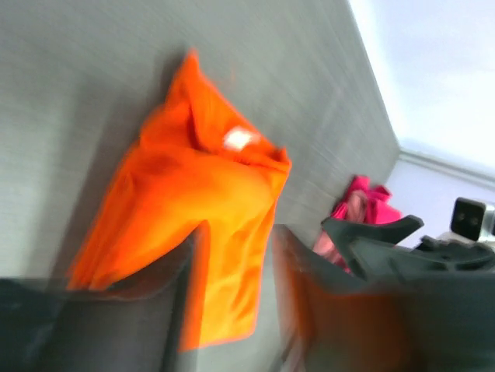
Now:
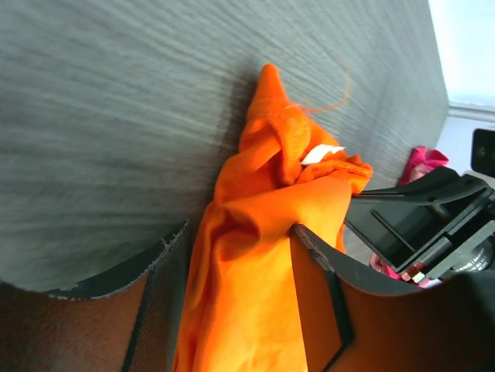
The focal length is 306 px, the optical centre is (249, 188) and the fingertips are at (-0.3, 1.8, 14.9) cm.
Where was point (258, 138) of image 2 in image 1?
[180, 106]
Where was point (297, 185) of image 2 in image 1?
[214, 155]
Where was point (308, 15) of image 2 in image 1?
[237, 26]
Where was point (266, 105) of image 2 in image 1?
[187, 86]
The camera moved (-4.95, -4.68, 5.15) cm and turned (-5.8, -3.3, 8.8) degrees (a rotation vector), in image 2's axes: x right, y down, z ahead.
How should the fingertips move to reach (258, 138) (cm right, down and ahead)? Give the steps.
Same point in image 1: (180, 106)
Lens distortion: small
Without the rotation = (180, 106) rotated by (5.8, 3.3, -8.8) degrees = (182, 84)
Disparity in x = 182 - 258 = -76 px
Pixels from centre = 182 - 249 = -67 px
Depth = (focal length * move right - pixels from centre * move ahead) / disparity = (306 * (-4.95) - (-67) * 5.15) / (-76) = (-1514.7 - (-345.05)) / (-76) = -1169.65 / (-76) = 15.4 cm
Right of the camera = (x - centre x) * depth / focal length = (258 - 249) * 15.4 / 306 = 0.5 cm
Down from the camera = (y - centre y) * depth / focal length = (138 - 188) * 15.4 / 306 = -2.5 cm
From the fingertips = (right, down, depth) - fingertips = (0.5, -2.5, 15.4) - (-0.3, 1.8, 14.9) = (0.8, -4.3, 0.5) cm
Between the fingers? no
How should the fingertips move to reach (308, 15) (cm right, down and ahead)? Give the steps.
Same point in image 1: (237, 26)
Lens distortion: small
Without the rotation = (237, 26) rotated by (5.8, 3.3, -8.8) degrees = (226, -13)
Disparity in x = 226 - 308 = -82 px
Pixels from centre = 226 - 249 = -23 px
Depth = (focal length * move right - pixels from centre * move ahead) / disparity = (306 * (-4.95) - (-23) * 5.15) / (-82) = (-1514.7 - (-118.45)) / (-82) = -1396.25 / (-82) = 17.0 cm
Right of the camera = (x - centre x) * depth / focal length = (308 - 249) * 17.0 / 306 = 3.3 cm
Down from the camera = (y - centre y) * depth / focal length = (15 - 188) * 17.0 / 306 = -9.6 cm
From the fingertips = (right, down, depth) - fingertips = (3.3, -9.6, 17.0) - (-0.3, 1.8, 14.9) = (3.6, -11.4, 2.1) cm
Between the fingers? no
